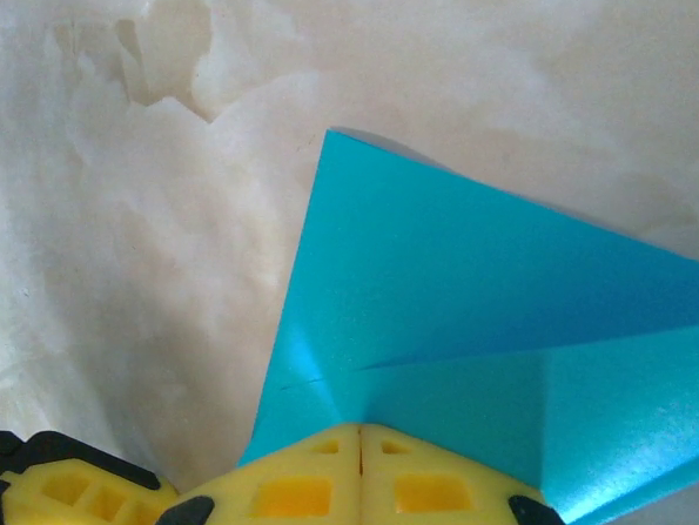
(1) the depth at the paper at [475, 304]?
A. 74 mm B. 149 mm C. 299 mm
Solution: A
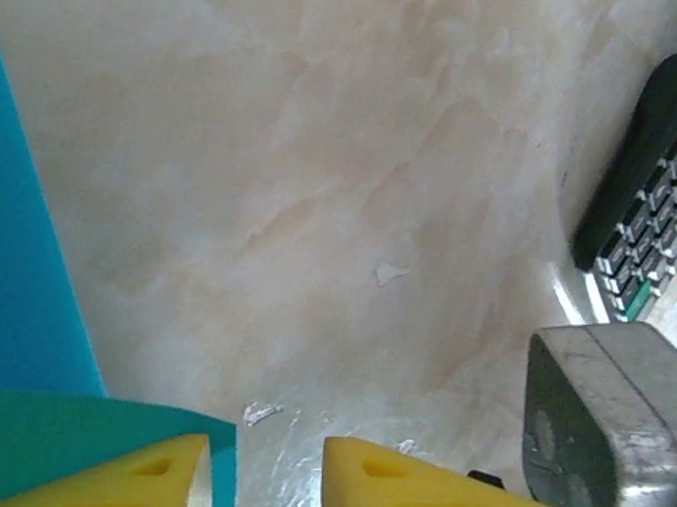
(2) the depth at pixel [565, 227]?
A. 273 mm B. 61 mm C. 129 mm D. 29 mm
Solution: A
